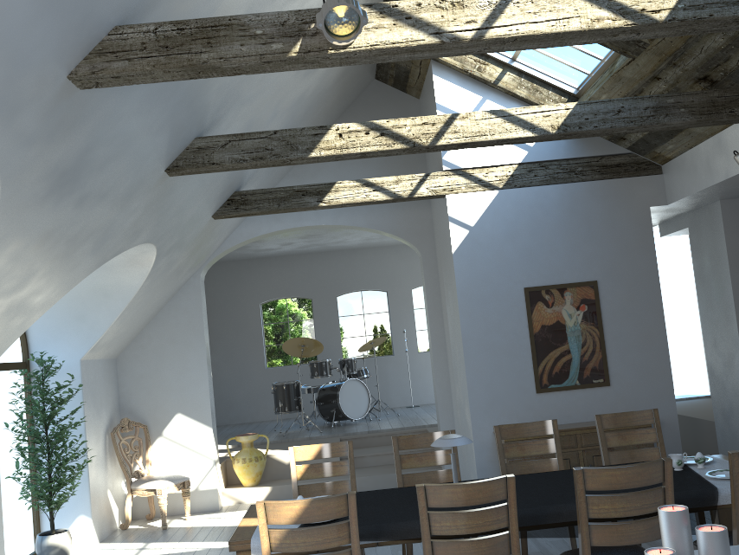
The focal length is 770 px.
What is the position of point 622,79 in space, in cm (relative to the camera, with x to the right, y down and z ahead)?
(212, -166, 646)

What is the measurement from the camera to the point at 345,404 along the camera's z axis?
11463 mm

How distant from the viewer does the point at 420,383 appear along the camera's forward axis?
45.7 ft

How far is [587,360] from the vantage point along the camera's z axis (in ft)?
24.9

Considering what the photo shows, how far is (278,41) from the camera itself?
3729 mm

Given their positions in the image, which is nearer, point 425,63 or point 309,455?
point 309,455

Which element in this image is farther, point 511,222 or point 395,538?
point 511,222

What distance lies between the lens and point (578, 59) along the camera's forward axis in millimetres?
7111

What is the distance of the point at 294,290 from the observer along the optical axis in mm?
14001

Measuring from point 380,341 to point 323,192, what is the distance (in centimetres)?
503

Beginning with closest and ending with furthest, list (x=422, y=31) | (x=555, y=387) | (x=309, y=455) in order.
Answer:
(x=422, y=31) → (x=309, y=455) → (x=555, y=387)

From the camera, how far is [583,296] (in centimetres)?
764

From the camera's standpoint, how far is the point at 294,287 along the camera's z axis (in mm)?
14010

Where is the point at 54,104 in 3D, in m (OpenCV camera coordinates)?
(-1.55, -0.85, 3.77)

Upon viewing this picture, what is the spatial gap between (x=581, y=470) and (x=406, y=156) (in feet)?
19.5

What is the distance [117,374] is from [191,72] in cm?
568

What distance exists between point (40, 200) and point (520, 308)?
4.74 meters

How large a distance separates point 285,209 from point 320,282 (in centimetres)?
640

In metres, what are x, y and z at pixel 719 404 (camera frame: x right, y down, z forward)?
(3.73, 1.36, 8.19)

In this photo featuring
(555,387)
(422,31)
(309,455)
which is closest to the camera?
(422,31)

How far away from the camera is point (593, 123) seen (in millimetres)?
5780

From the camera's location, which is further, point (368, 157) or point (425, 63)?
point (425, 63)

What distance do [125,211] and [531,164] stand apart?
4092mm
